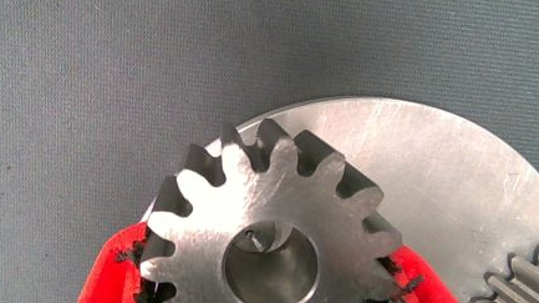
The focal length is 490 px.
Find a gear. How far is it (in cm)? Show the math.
Position in the image: (229, 235)
Opposite edges: (155, 199), (360, 302)
Size in the image = sqrt((360 - 155)^2 + (302 - 199)^2) = 229 px
True size ≈ 3.7 cm
Depth = focal length * true size / size in the image = 490 * 3.7 / 229 = 7.9 cm
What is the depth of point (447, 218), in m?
0.130
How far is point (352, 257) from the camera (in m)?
0.075
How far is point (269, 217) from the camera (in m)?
0.074
